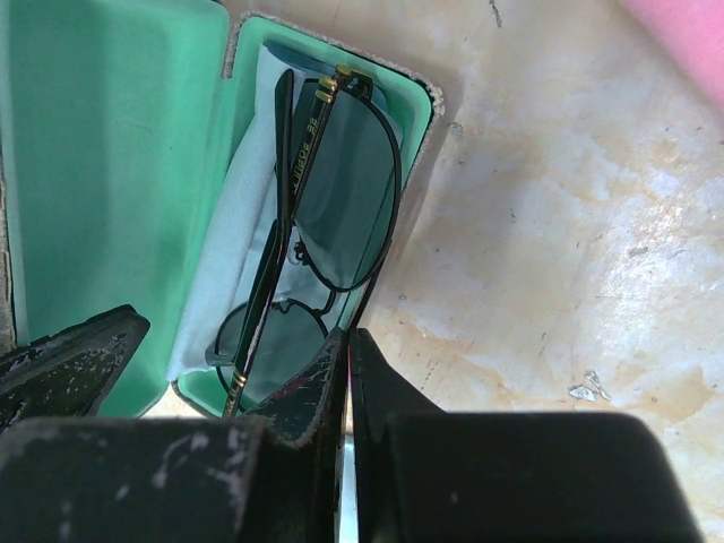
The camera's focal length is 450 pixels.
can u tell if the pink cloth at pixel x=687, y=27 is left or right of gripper right
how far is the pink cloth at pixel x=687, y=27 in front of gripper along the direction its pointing approximately 0.6 in
